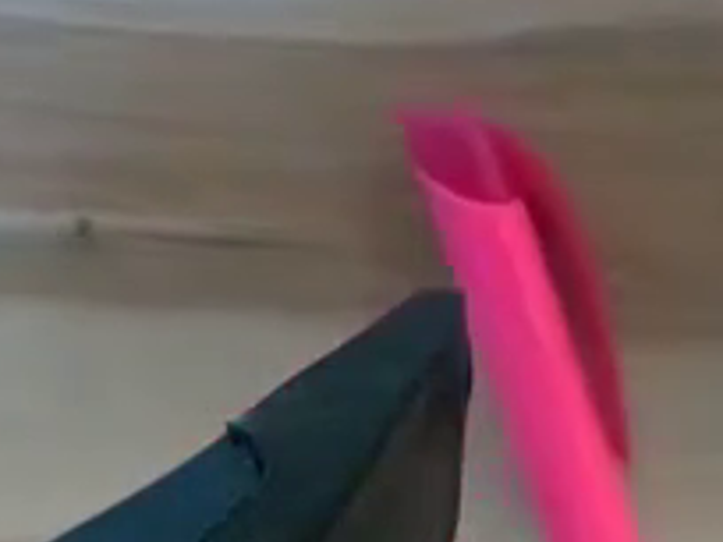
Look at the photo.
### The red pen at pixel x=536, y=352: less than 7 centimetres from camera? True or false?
False

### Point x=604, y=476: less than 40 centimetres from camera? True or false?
True

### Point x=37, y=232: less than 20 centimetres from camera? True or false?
True

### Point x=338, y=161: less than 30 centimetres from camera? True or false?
True

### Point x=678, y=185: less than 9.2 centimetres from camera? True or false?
False

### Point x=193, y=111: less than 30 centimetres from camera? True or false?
True

